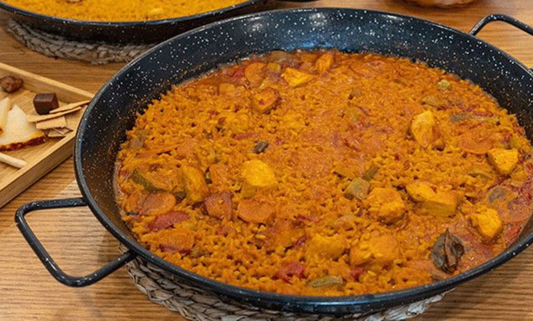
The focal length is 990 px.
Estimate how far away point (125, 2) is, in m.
1.235
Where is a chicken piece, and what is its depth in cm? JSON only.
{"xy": [375, 252], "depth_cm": 79.4}
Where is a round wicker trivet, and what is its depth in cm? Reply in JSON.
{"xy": [73, 46], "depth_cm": 116.1}
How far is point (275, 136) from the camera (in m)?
0.944
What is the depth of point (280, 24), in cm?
106.1
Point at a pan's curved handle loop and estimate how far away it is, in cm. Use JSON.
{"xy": [48, 256], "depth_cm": 75.9}
